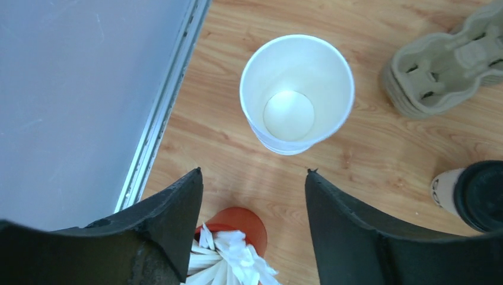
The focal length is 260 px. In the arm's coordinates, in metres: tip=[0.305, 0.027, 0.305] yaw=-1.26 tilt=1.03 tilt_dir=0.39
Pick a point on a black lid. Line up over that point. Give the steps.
Black lid: pixel (479, 185)
Going straight down, the gripper lands at: (273, 177)
Offset right in the image ~ 0.246 m
Offset up in the image ~ -0.006 m
Image right, in the arm's axes = (cos(yaw), sin(yaw)) = (cos(-1.26), sin(-1.26)) = (0.306, -0.952)
Image up, in the arm's axes = (-sin(yaw), cos(yaw)) = (0.952, 0.306)
Move = offset right * image right + offset up * image up = 0.246 * (0.306, -0.952) + (-0.006) * (0.952, 0.306) = (0.070, -0.236) m
New position = tip + move = (0.305, 0.027) + (0.070, -0.236) = (0.375, -0.209) m
Distance to move = sqrt(0.070**2 + (-0.236)**2) = 0.246 m
Lined up before the move (within 0.02 m)? 0.246 >= 0.02, so no
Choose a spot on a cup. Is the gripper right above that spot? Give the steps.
Cup: pixel (298, 82)
Going straight down, the gripper lands at: (273, 177)
Offset right in the image ~ 0.032 m
Offset up in the image ~ 0.099 m
Image right, in the arm's axes = (cos(yaw), sin(yaw)) = (cos(-1.26), sin(-1.26)) = (0.306, -0.952)
Image up, in the arm's axes = (-sin(yaw), cos(yaw)) = (0.952, 0.306)
Move = offset right * image right + offset up * image up = 0.032 * (0.306, -0.952) + 0.099 * (0.952, 0.306) = (0.104, 0.000) m
New position = tip + move = (0.305, 0.027) + (0.104, 0.000) = (0.409, 0.027) m
Distance to move = sqrt(0.104**2 + 0.000**2) = 0.104 m
Lined up (within 0.02 m)? 0.104 >= 0.02, so no
